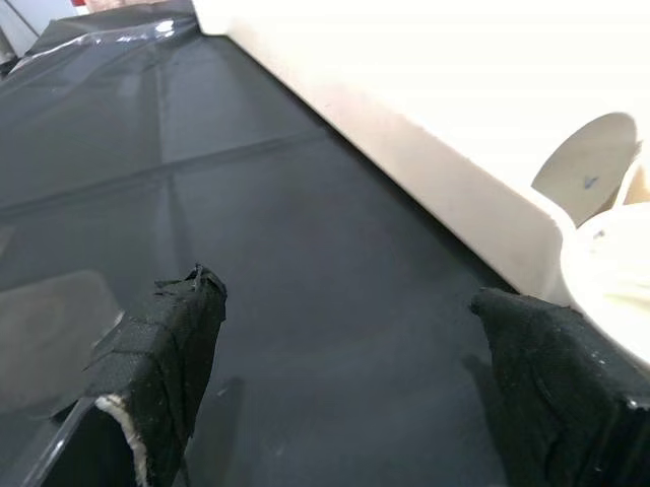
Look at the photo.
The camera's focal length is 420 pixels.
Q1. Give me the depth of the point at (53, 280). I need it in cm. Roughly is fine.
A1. Roughly 17cm from the viewpoint.

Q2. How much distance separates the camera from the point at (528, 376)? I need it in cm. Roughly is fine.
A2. 8cm from the camera.

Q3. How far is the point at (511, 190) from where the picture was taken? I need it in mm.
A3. Estimated at 116mm.

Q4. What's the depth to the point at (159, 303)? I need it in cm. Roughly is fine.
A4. Somewhere near 8cm.

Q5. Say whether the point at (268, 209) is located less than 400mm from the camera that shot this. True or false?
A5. True

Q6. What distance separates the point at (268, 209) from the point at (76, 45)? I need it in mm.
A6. My estimate is 400mm.

